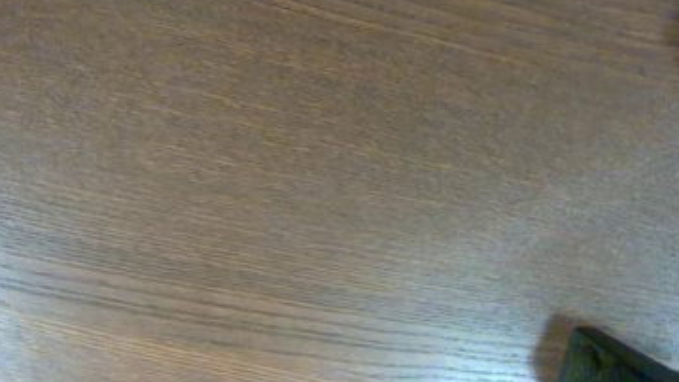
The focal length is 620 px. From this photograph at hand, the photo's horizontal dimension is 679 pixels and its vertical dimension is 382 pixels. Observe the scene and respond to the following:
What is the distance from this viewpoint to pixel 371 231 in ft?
0.984

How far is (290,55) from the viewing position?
271mm

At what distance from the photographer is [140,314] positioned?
305mm

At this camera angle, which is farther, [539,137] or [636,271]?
[636,271]

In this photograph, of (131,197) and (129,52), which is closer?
(129,52)

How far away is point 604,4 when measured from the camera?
0.275 metres

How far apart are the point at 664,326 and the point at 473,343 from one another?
9.3 centimetres

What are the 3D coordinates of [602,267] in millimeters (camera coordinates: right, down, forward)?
(125, 36, 314)

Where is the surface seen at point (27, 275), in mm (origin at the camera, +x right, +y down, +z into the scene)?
(-157, 43, 294)

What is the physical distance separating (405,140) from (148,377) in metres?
0.179

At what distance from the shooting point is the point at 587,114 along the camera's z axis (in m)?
0.290

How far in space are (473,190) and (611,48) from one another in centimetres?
8.6

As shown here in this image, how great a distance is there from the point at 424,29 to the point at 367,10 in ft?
0.087

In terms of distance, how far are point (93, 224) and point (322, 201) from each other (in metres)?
0.112

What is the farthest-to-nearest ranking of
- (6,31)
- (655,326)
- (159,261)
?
(655,326) > (159,261) > (6,31)

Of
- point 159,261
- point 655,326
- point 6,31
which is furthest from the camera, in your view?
point 655,326

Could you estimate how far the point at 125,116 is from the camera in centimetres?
27.4

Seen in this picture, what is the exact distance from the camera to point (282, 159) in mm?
286

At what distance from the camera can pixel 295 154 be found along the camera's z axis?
0.286 metres

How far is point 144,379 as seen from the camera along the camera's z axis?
1.041ft

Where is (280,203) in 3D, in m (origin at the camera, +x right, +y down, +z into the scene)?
(-0.029, 0.006, 0.292)

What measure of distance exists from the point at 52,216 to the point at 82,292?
0.138 ft

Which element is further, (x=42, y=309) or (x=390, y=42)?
(x=42, y=309)
